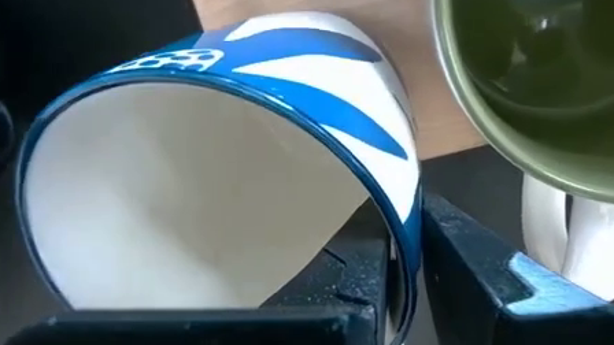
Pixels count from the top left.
1. Is the olive green mug seen at 580,36 inside 20 cm of the manipulator's finger tips? Reply YES or NO.
YES
